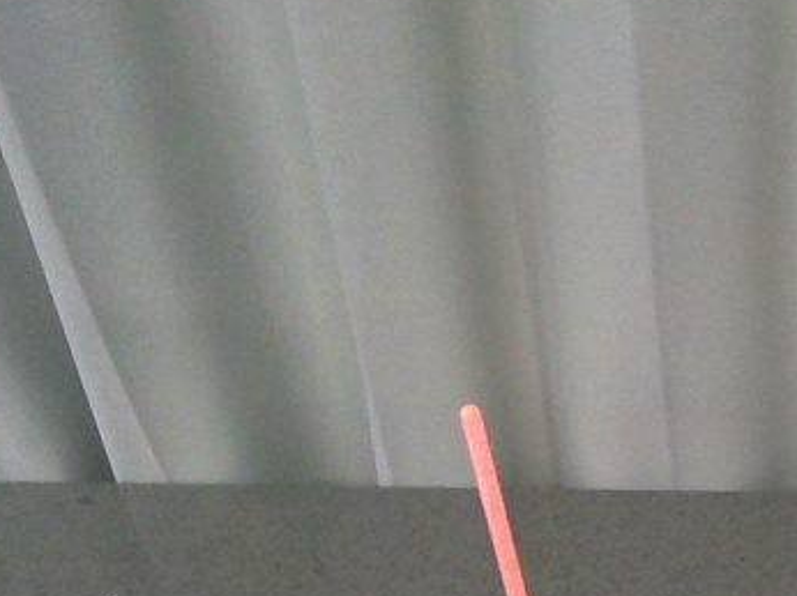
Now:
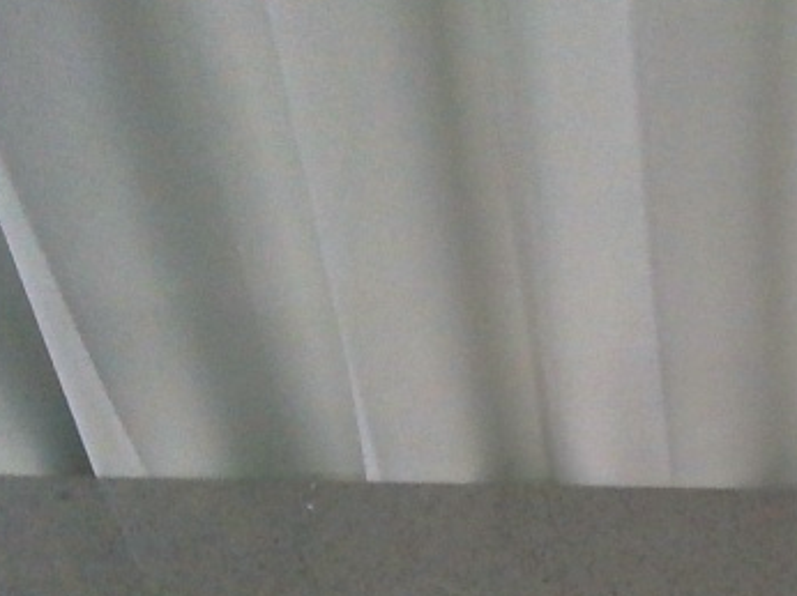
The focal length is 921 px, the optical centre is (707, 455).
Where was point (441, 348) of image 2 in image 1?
[451, 355]
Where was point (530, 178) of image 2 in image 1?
[538, 191]
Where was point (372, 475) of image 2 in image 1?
[383, 480]
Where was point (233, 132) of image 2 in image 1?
[253, 149]
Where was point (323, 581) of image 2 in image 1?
[338, 578]
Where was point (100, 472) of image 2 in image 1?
[121, 478]
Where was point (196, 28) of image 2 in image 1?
[220, 51]
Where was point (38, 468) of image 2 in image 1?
[61, 475]
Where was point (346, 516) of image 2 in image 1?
[359, 518]
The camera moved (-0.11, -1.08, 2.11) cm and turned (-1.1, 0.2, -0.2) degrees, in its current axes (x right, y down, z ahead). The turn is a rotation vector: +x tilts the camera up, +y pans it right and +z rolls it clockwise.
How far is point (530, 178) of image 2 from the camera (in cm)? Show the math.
In image 1: (538, 191)
Lens distortion: small
With the camera's turn undone = (538, 191) rotated by (1.1, -0.2, 0.2) degrees = (535, 171)
Disparity in y = 171 - 178 = -7 px, too small to triangulate
Depth ≈ 54.7 cm
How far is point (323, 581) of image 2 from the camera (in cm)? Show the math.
In image 1: (338, 578)
Lens distortion: small
With the camera's turn undone = (338, 578) rotated by (1.1, -0.2, 0.2) degrees = (335, 559)
Disparity in y = 559 - 581 = -22 px
Pixels from centre = 559 - 455 = 104 px
Depth = (focal length * move down - pixels from centre * move ahead) / disparity = (921 * (-1.08) - 104 * 2.11) / (-22) = (-994.68 - 219.44) / (-22) = -1214.12 / (-22) = 55.2 cm
